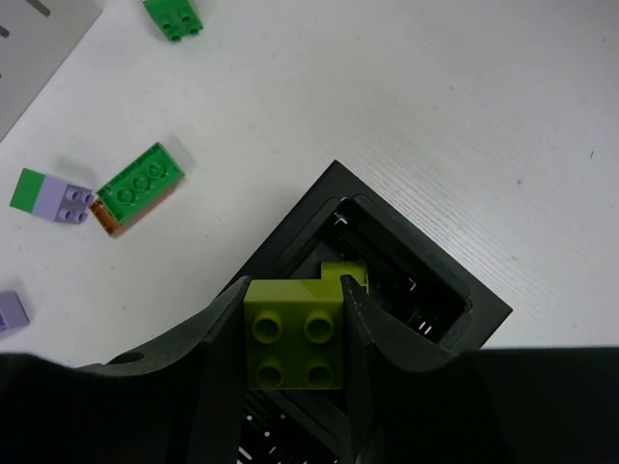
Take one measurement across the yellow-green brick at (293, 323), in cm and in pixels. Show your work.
Actual size ≈ 3.4 cm
Endpoints: (293, 280), (293, 389)
Size in the image = 389 − 280 = 109 px
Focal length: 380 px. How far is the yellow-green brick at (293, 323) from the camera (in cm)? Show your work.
Distance = focal length × actual size / size in the image = 380 × 3.4 / 109 = 11.9 cm
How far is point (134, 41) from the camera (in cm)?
32.3
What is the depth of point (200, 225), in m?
0.312
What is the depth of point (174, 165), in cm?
29.9
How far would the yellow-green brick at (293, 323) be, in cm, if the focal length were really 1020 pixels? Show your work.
Distance = focal length × actual size / size in the image = 1020 × 3.4 / 109 = 31.8 cm
